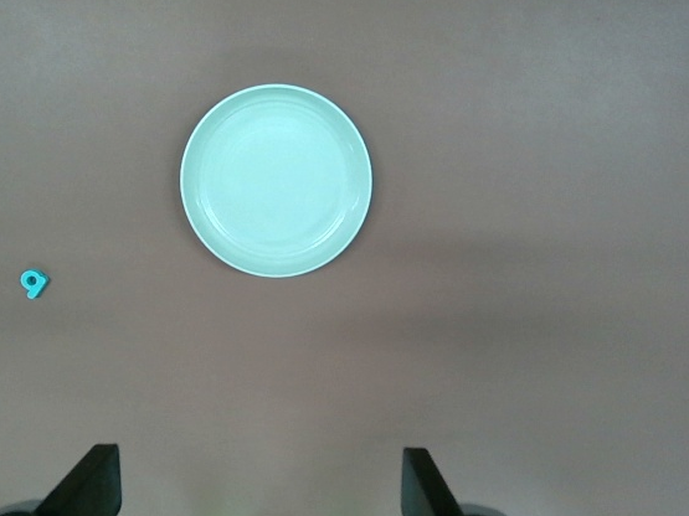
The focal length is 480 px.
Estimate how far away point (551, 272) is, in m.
0.565
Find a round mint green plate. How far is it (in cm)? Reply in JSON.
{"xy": [276, 166], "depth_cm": 51.1}
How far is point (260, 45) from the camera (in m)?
0.479
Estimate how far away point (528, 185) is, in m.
0.532
